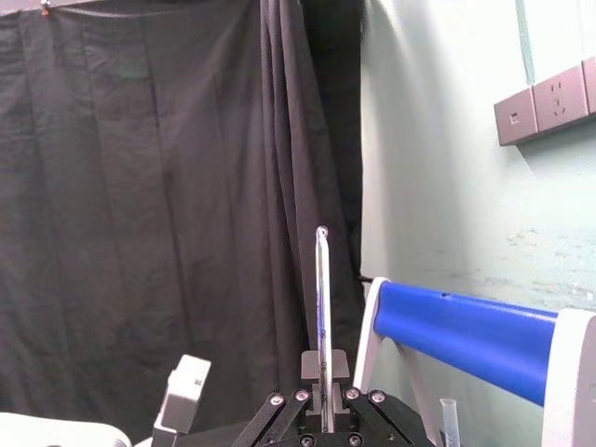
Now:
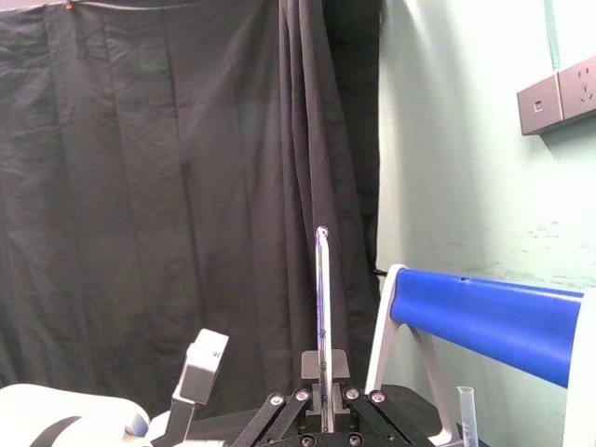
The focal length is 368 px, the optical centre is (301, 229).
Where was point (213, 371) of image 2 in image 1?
[195, 399]
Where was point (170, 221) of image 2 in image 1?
[153, 230]
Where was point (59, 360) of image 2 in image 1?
[38, 376]
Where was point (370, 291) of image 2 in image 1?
[354, 299]
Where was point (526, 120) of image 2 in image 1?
[503, 131]
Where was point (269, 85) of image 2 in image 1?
[252, 93]
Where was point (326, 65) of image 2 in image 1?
[308, 75]
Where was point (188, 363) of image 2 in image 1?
[170, 392]
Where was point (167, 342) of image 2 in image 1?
[151, 353]
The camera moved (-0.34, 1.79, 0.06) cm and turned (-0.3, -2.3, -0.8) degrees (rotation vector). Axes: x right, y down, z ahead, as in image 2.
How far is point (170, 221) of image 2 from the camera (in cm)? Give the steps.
Same point in image 1: (153, 230)
Lens distortion: small
With the camera's turn undone = (153, 230) rotated by (0.3, 2.3, 0.8) degrees = (170, 226)
Shift in y = 226 - 221 = 5 px, too small to triangulate
Depth ≈ 116.9 cm
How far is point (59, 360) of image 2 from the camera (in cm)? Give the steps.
Same point in image 1: (38, 376)
Lens distortion: small
With the camera's turn undone = (38, 376) rotated by (0.3, 2.3, 0.8) degrees = (58, 366)
Shift in y = 366 - 360 = 6 px, too small to triangulate
Depth ≈ 115.3 cm
